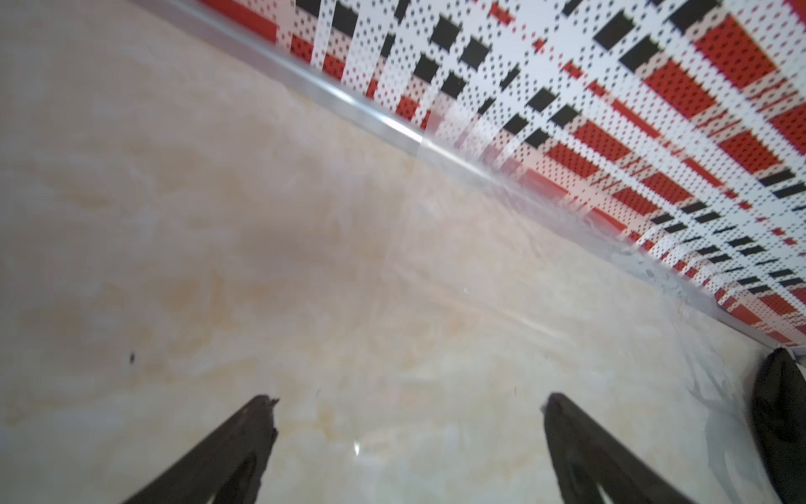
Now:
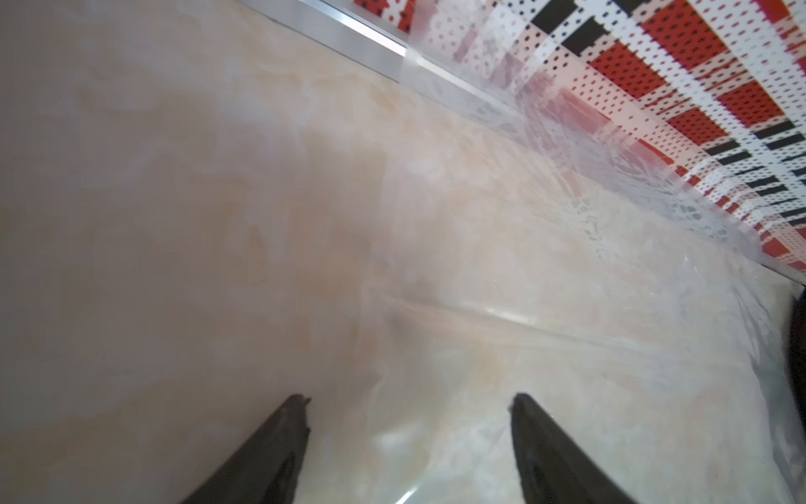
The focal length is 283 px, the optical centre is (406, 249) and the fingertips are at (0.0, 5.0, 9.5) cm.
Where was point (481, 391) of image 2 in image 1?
[451, 334]
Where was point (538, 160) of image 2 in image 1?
[507, 211]
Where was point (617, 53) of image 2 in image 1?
[561, 149]
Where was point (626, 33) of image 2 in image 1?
[564, 137]
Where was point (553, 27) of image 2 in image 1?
[516, 131]
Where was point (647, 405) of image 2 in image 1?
[581, 385]
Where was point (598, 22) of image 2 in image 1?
[544, 131]
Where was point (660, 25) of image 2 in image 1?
[584, 134]
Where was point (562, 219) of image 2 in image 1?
[521, 249]
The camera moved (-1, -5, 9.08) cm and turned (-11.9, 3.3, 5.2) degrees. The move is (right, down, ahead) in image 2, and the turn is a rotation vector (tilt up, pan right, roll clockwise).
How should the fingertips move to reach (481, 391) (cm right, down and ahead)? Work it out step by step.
Same point in image 1: (451, 334)
Lens distortion: small
Without the rotation = (451, 334) rotated by (11.9, -3.3, -5.2) degrees = (438, 269)
Parallax in y = 269 − 391 = -122 px
Pixels from centre = 269 − 249 = 20 px
Depth = (focal length × move down − pixels from centre × move ahead) ÷ parallax = (283 × (-5) − 20 × 9.08) ÷ (-122) = (-1415 − 181.6) ÷ (-122) = -1596.6 ÷ (-122) = 13.1 cm
Right of the camera ≈ 3.5 cm
Down from the camera ≈ 6.2 cm
Offset = (right, down, depth) − fingertips = (3.5, 6.2, 13.1) − (0.0, 5.0, 9.5) = (3.5, 1.2, 3.6) cm
Is that point where the fingertips would close? no
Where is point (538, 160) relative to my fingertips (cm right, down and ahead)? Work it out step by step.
Same point in image 1: (507, 211)
Lens distortion: small
Without the rotation = (507, 211) rotated by (11.9, -3.3, -5.2) degrees = (487, 141)
Parallax in x = 487 − 538 = -51 px
Pixels from centre = 487 − 406 = 81 px
Depth = (focal length × move right − pixels from centre × move ahead) ÷ parallax = (283 × (-1) − 81 × 9.08) ÷ (-51) = (-283 − 735.48) ÷ (-51) = -1018.48 ÷ (-51) = 20.0 cm
Right of the camera ≈ 9.3 cm
Down from the camera ≈ -5.9 cm
Offset = (right, down, depth) − fingertips = (9.3, -5.9, 20.0) − (0.0, 5.0, 9.5) = (9.3, -10.9, 10.5) cm
Is that point where the fingertips would close? no
